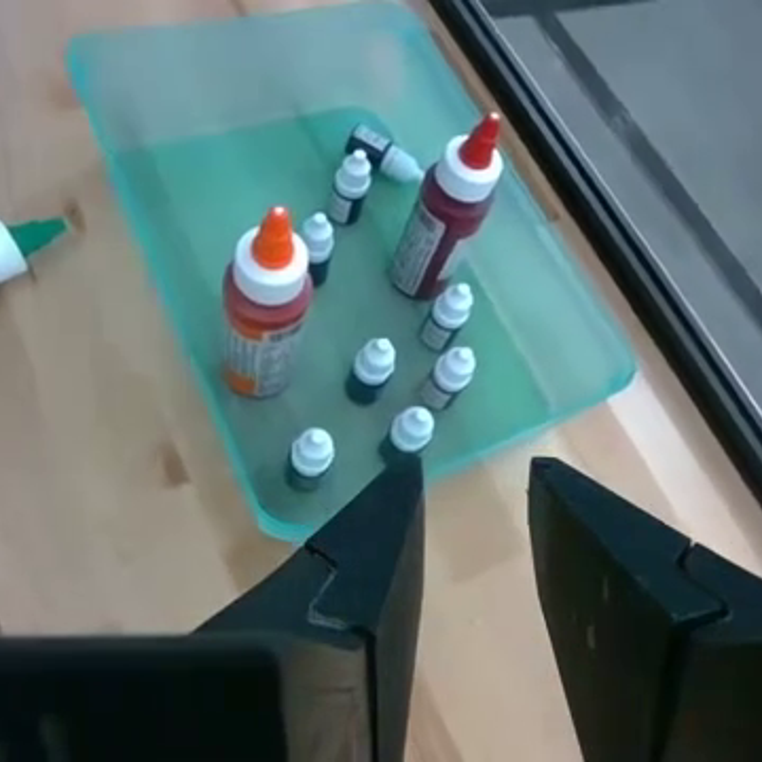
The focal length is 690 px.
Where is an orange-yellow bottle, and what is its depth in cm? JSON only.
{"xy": [269, 288], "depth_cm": 25.5}
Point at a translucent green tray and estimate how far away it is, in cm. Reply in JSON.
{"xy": [227, 102], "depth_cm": 38.4}
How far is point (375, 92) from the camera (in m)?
0.43
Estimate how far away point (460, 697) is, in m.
0.30
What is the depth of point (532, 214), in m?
0.35
